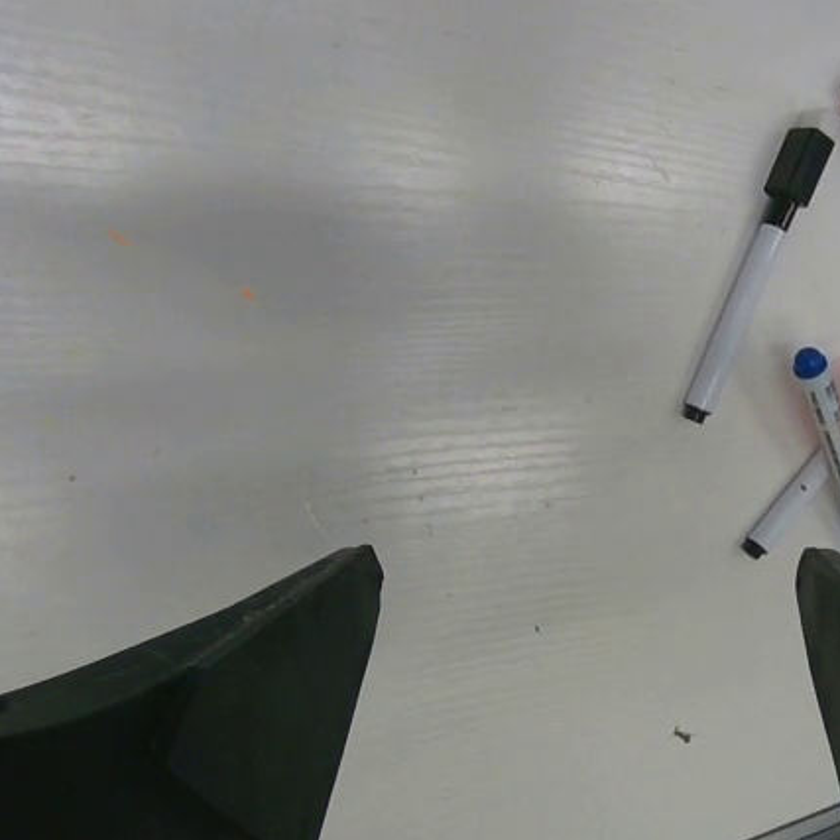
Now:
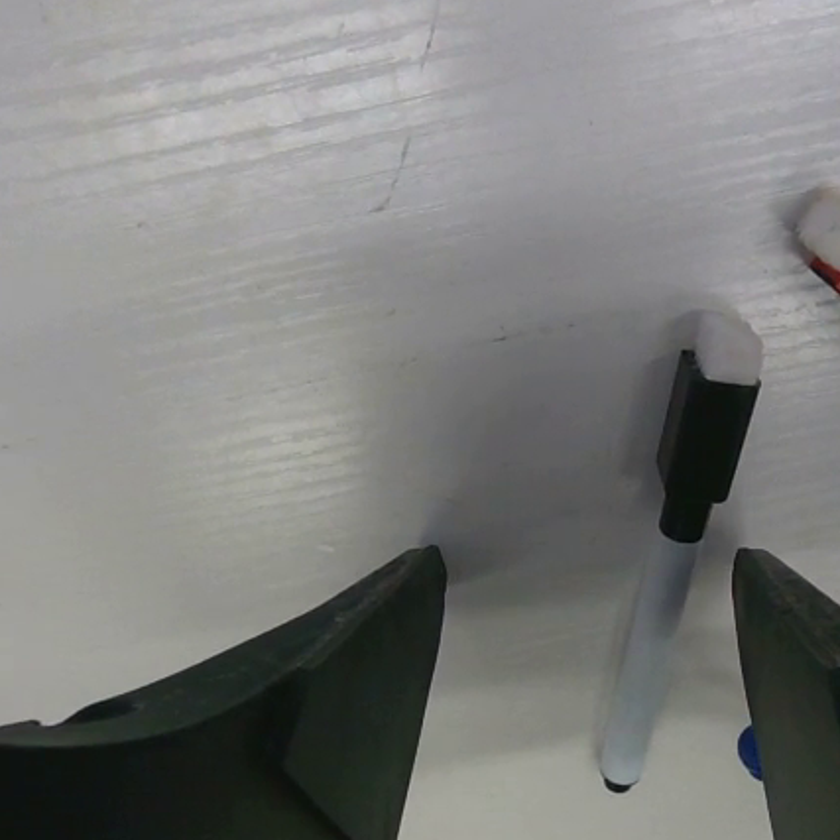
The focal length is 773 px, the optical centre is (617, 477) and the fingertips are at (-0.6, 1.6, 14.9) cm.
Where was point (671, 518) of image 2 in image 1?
[777, 209]
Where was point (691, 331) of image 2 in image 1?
[795, 118]
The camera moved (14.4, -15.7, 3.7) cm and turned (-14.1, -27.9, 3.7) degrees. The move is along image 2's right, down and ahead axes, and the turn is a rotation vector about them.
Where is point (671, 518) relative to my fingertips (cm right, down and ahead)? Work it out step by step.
Match in image 1: (777, 209)
Lens distortion: small
With the camera's turn undone = (777, 209) rotated by (14.1, 27.9, -3.7) degrees = (1293, -187)
Parallax in y = -187 - 518 = -705 px
Pixels from centre = -187 - 477 = -664 px
Depth = (focal length * move down - pixels from centre * move ahead) / parallax = (773 * (-15.7) - (-664) * 3.7) / (-705) = (-12136.1 - (-2456.8)) / (-705) = -9679.3 / (-705) = 13.7 cm
Right of the camera = (x - centre x) * depth / focal length = (671 - 617) * 13.7 / 773 = 1.0 cm
Down from the camera = (y - centre y) * depth / focal length = (518 - 477) * 13.7 / 773 = 0.7 cm
From the fingertips = (right, down, depth) - fingertips = (1.0, 0.7, 13.7) - (-0.6, 1.6, 14.9) = (1.6, -0.9, -1.2) cm
Would closing now pinch that exact spot? maybe
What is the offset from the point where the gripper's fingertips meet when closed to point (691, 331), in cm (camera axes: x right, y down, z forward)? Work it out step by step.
Match in image 1: (795, 118)
Lens distortion: small
With the camera's turn undone = (795, 118) rotated by (14.1, 27.9, -3.7) degrees = (1339, -362)
Parallax in y = -362 - 331 = -693 px
Pixels from centre = -362 - 477 = -839 px
Depth = (focal length * move down - pixels from centre * move ahead) / parallax = (773 * (-15.7) - (-839) * 3.7) / (-693) = (-12136.1 - (-3104.3)) / (-693) = -9031.8 / (-693) = 13.0 cm
Right of the camera = (x - centre x) * depth / focal length = (691 - 617) * 13.0 / 773 = 1.2 cm
Down from the camera = (y - centre y) * depth / focal length = (331 - 477) * 13.0 / 773 = -2.5 cm
From the fingertips = (right, down, depth) - fingertips = (1.2, -2.5, 13.0) - (-0.6, 1.6, 14.9) = (1.8, -4.1, -1.9) cm
Would closing now pinch that exact spot? no
